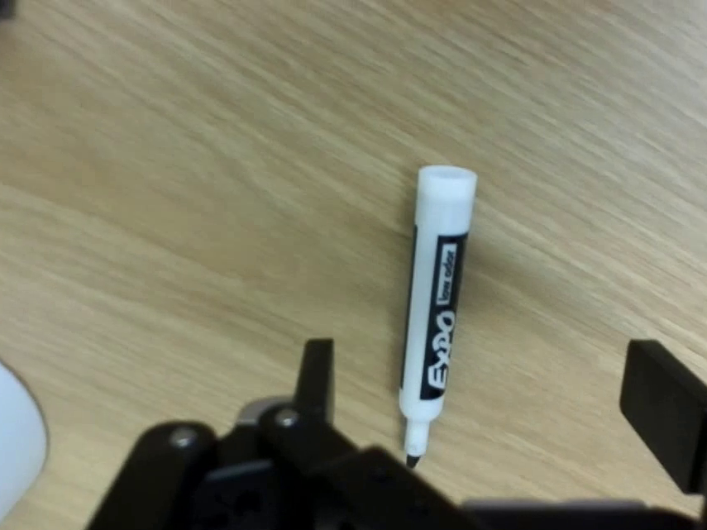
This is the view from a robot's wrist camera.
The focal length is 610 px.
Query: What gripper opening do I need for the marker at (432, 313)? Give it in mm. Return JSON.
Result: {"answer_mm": 17}
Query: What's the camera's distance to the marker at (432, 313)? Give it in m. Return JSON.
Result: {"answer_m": 0.207}
